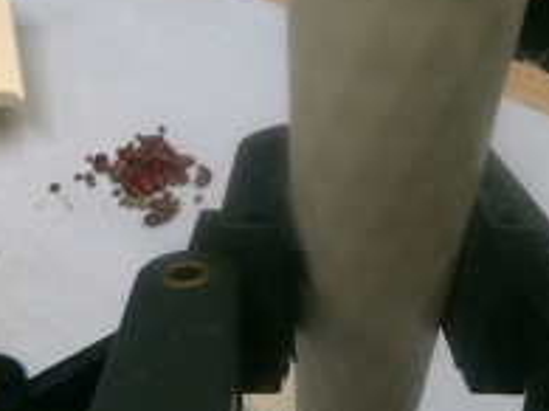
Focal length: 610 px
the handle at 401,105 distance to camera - 2.4 in
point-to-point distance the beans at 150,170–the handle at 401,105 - 13.0 in
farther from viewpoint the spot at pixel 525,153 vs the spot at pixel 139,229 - the spot at pixel 525,153
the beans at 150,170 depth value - 14.9 in
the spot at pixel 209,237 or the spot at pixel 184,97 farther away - the spot at pixel 184,97
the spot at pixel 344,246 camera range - 3.0 in
